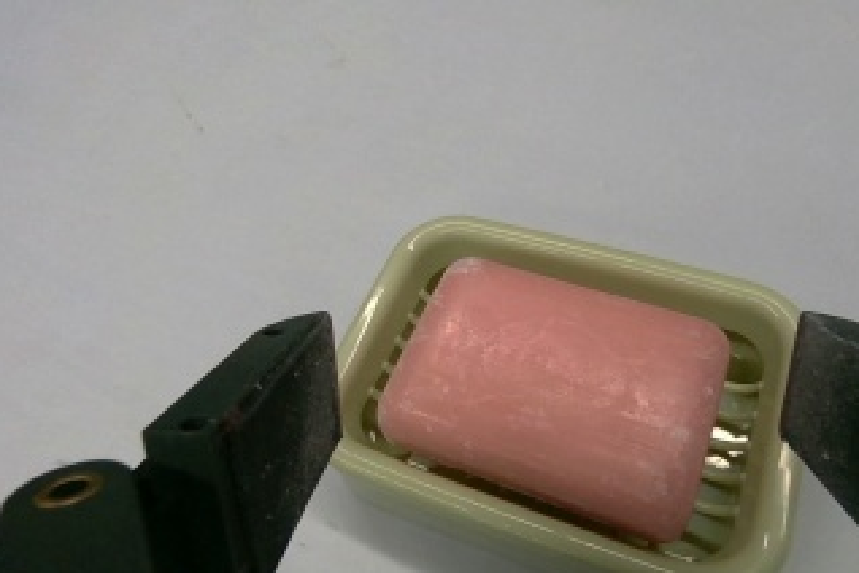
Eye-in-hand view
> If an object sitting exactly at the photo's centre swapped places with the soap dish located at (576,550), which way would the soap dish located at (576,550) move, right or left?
Left.
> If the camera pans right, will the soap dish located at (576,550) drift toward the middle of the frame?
Yes.
